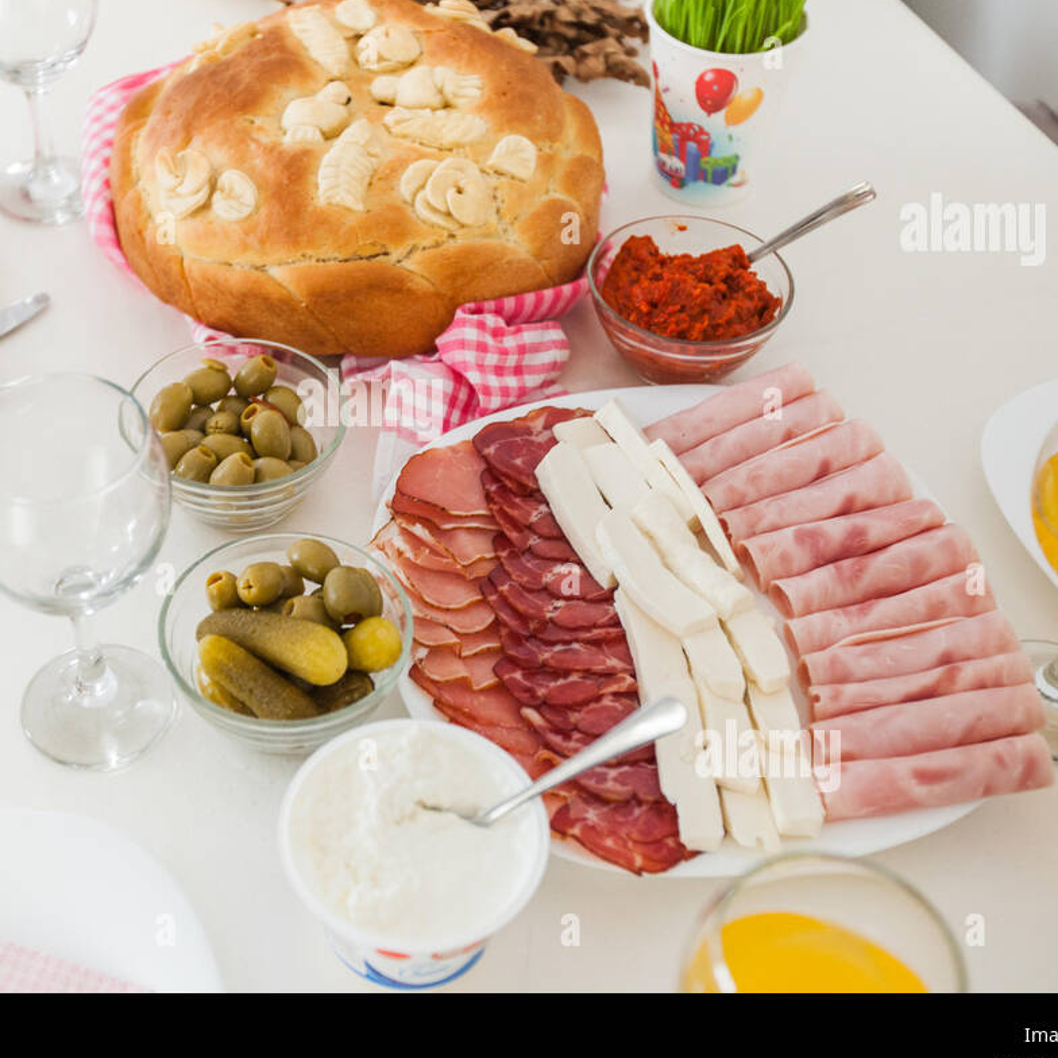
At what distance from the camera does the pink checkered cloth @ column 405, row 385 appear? around 95.3 cm
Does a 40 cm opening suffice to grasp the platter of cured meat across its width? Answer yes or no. yes
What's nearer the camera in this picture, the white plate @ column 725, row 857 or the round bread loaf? the white plate
